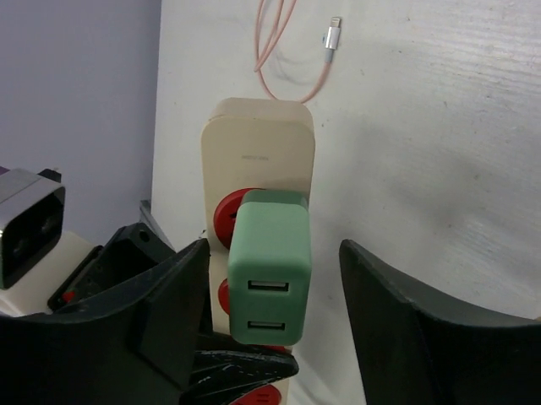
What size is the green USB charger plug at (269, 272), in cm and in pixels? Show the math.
Physical size ≈ 5.8 cm
Edge pixels: (265, 345), (274, 190)
Apparent size = √((274 - 265)² + (345 - 190)²) = 155 px
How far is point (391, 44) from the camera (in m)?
0.204
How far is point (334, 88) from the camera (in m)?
0.244
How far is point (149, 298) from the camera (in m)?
0.083
